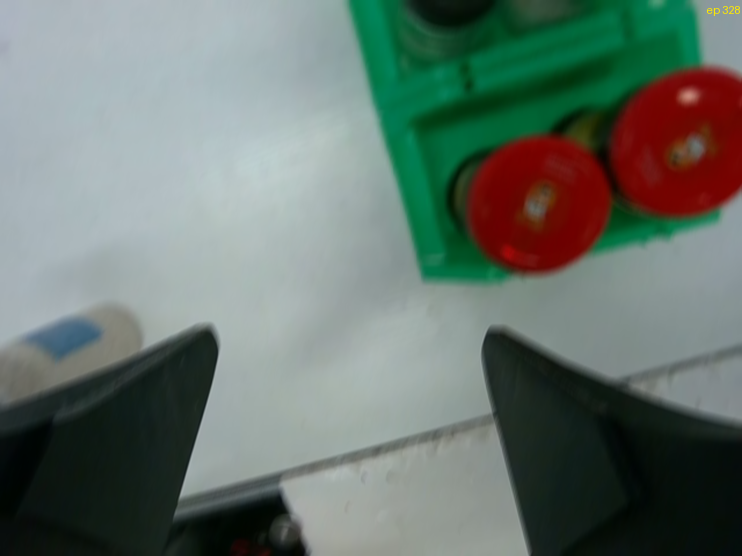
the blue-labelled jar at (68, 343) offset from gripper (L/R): Left: 206 mm.
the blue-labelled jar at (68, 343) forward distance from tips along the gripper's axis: 87 mm.
